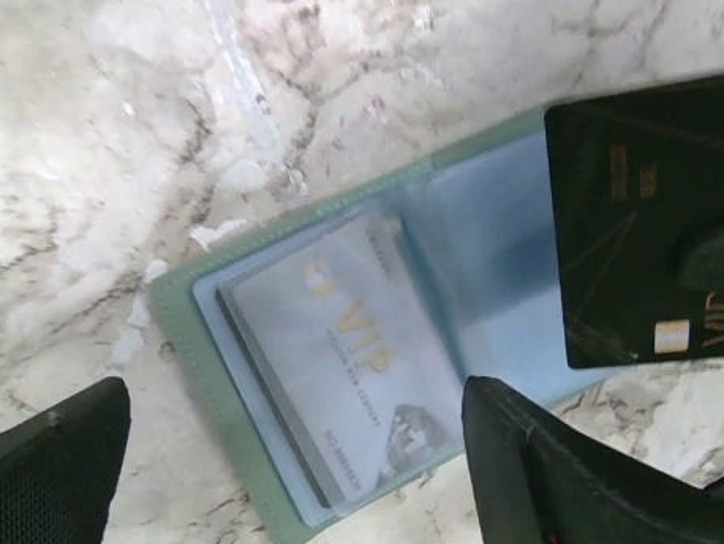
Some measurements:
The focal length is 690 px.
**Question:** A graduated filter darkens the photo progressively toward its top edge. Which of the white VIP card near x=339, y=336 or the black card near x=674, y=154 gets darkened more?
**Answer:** The black card

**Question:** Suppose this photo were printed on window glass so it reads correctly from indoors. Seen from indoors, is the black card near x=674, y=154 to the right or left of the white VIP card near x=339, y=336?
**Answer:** Right

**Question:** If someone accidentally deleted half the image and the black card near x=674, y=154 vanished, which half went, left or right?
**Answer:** Right

